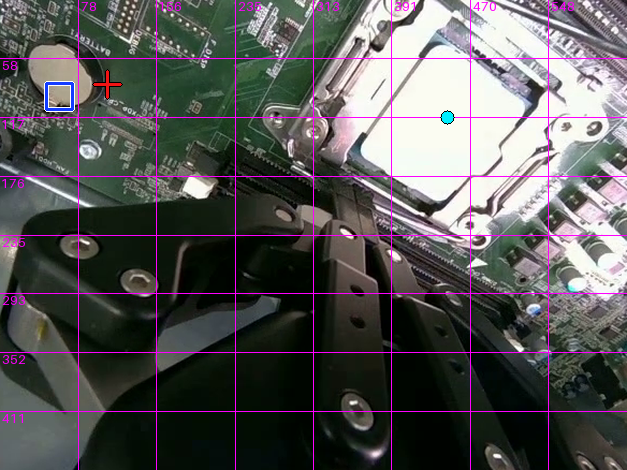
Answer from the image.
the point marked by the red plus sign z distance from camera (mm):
141
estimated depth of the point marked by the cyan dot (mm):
137
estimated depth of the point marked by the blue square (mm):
138
